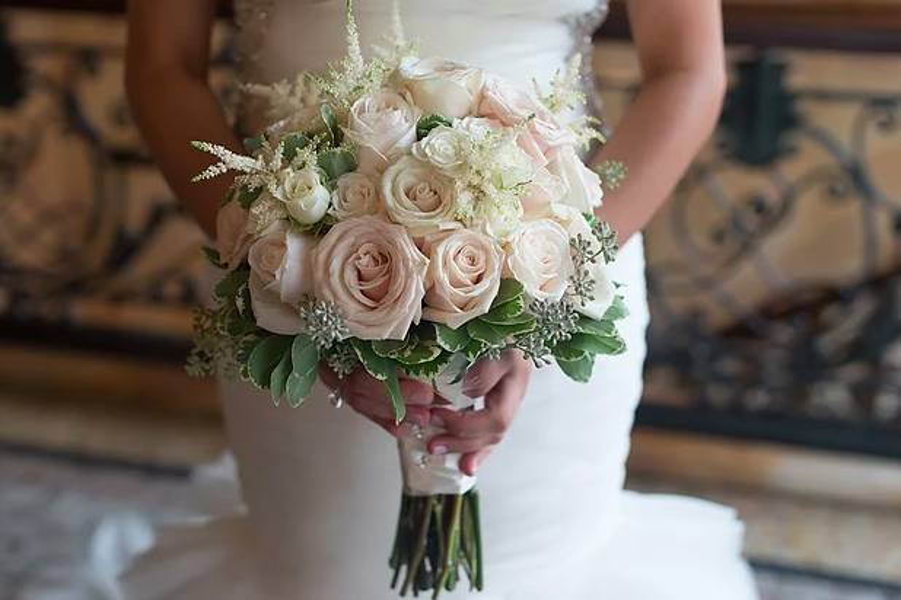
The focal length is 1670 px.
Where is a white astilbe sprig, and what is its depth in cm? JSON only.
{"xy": [226, 162], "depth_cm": 124.8}
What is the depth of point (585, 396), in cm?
155.1
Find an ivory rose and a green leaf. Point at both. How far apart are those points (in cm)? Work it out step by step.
Ivory rose: pixel (372, 277), depth ≈ 119.7 cm
Green leaf: pixel (302, 369), depth ≈ 121.8 cm
Gap in the image plane ≈ 8.5 cm
Depth gap = 121.8 - 119.7 = 2.1 cm
Distance = √(gap in the image plane² + depth gap²) = √(8.5² + 2.1²) = 8.8 cm
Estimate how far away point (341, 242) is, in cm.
119.6
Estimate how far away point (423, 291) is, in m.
1.19
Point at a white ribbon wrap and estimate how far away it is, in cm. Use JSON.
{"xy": [417, 443], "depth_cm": 137.6}
